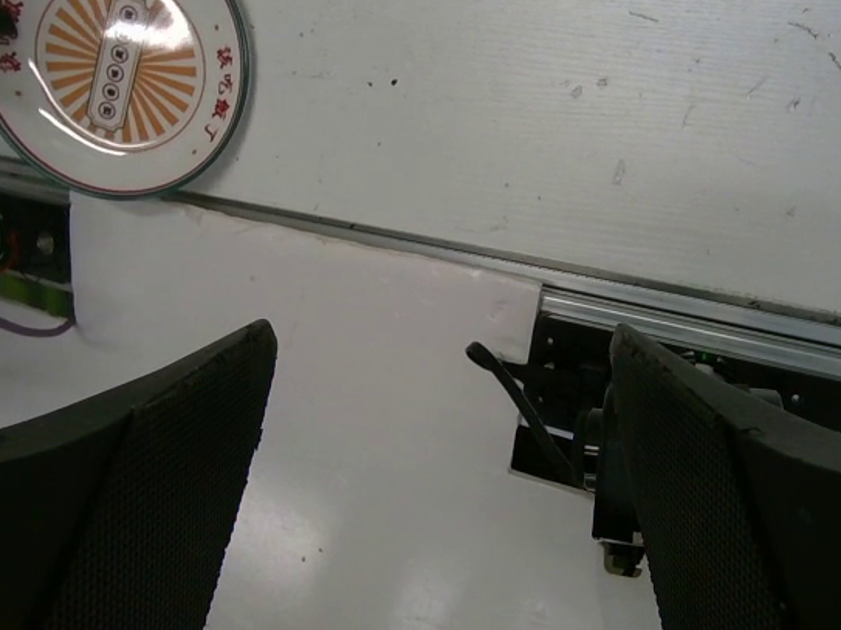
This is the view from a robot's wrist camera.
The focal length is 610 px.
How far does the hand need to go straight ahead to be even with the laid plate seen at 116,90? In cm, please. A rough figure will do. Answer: 31cm
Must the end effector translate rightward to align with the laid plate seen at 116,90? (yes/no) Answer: No
